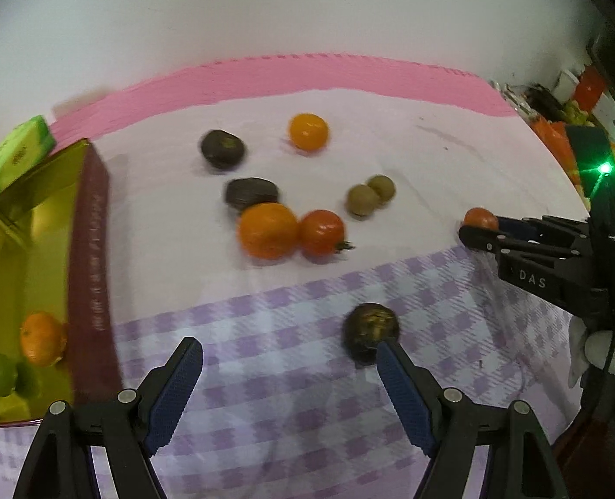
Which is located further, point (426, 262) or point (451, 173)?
point (451, 173)

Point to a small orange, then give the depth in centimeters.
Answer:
(309, 131), 21.9 centimeters

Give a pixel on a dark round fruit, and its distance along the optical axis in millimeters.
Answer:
(372, 331), 142 millimeters

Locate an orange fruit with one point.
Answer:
(41, 338)

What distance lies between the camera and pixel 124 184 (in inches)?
8.06

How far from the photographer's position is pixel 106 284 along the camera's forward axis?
0.153 meters

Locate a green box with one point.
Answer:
(13, 159)

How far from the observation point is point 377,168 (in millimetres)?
238

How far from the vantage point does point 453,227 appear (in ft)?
0.707

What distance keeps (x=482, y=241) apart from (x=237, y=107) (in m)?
0.284

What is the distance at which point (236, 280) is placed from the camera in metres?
0.170

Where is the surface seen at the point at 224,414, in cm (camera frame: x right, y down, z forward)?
(-4.7, 9.4, 12.8)

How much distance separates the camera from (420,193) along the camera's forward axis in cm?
23.0

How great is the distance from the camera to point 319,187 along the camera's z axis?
21.8 centimetres

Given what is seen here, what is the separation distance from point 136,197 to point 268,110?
0.170 meters

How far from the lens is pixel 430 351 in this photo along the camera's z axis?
159mm

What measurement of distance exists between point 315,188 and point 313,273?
77 mm

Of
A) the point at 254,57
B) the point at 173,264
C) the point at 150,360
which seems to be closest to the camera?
the point at 150,360

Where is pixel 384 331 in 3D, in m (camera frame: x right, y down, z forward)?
(0.044, 0.046, 0.142)

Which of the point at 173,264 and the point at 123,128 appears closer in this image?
the point at 173,264

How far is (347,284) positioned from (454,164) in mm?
205
